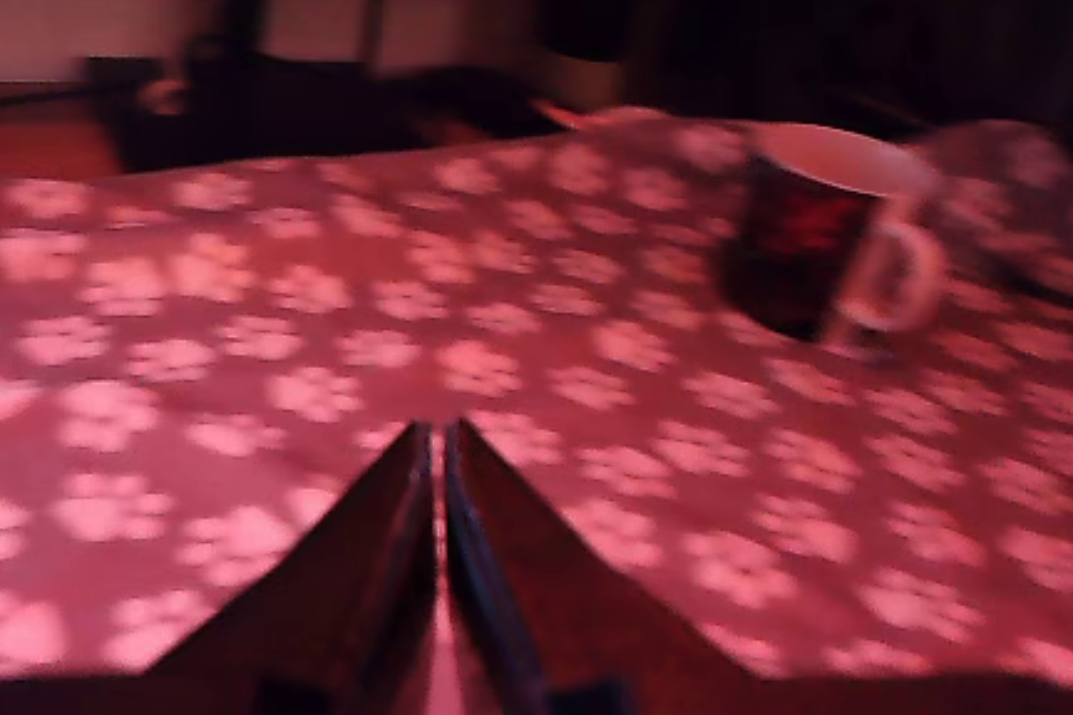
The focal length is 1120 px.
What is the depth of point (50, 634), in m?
0.302
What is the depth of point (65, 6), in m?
0.665
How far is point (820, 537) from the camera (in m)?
0.387
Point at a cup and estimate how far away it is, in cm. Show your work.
Position in the image: (825, 259)
Edge pixels: (745, 216), (945, 263)
Span in the image = sqrt((945 - 745)**2 + (263 - 216)**2) = 205 px
True span ~ 8.5 cm
Depth = focal length * true span / span in the image = 1120 * 8.5 / 205 = 46.4 cm
